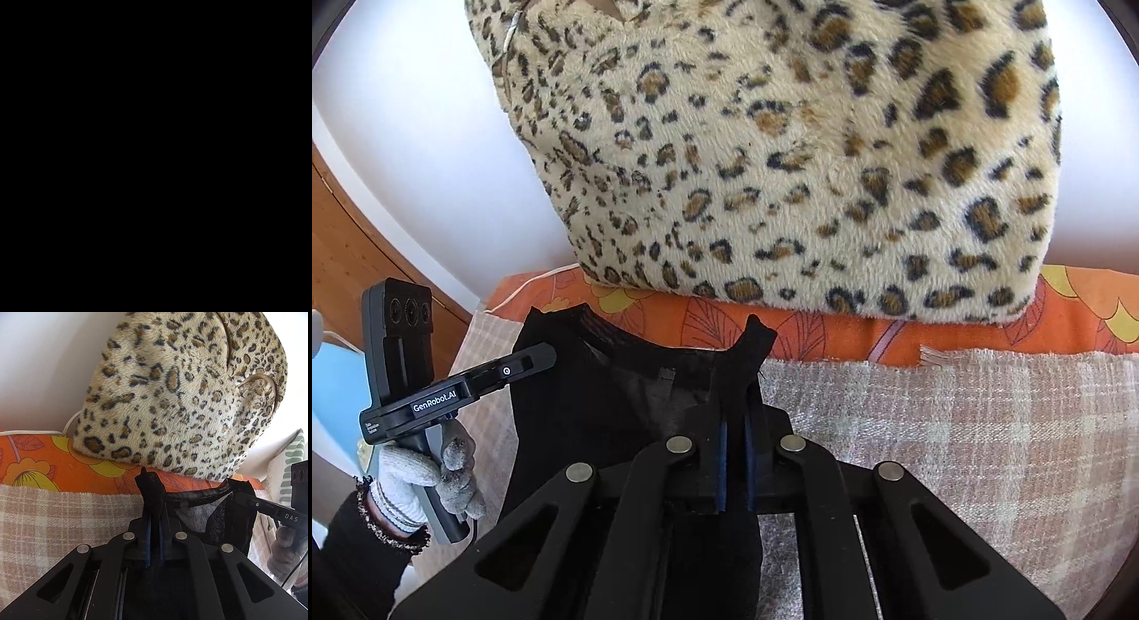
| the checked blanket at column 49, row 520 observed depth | 10.6 cm |
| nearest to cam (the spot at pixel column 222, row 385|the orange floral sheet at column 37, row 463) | the orange floral sheet at column 37, row 463 |
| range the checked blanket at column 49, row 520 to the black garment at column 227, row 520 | 20.5 cm |
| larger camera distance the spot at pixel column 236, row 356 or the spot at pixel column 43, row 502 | the spot at pixel column 236, row 356 |
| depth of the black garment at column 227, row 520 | 16.8 cm |
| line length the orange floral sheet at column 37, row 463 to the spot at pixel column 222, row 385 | 27.1 cm |
